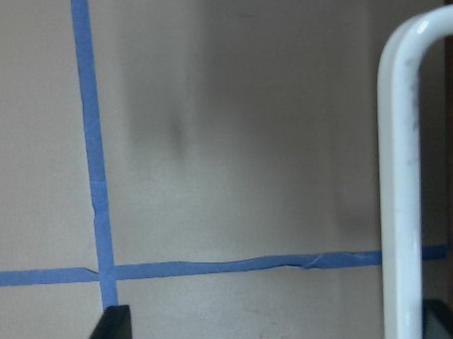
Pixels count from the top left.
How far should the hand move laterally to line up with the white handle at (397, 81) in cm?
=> Right: 3.8 centimetres
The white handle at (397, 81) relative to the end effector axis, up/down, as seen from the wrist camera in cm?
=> Up: 8.0 centimetres
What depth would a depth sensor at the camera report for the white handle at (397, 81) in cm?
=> 14.1 centimetres
